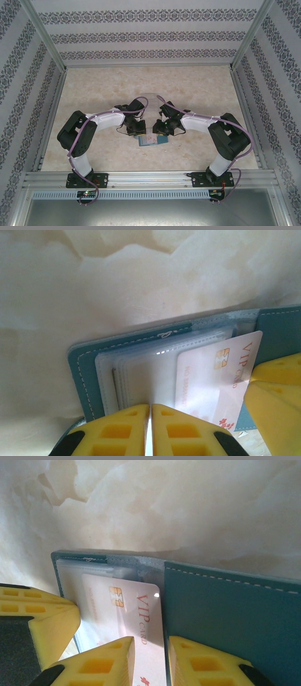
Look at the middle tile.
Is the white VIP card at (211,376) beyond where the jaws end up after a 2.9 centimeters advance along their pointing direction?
no
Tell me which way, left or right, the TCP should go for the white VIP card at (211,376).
Right for the white VIP card at (211,376).
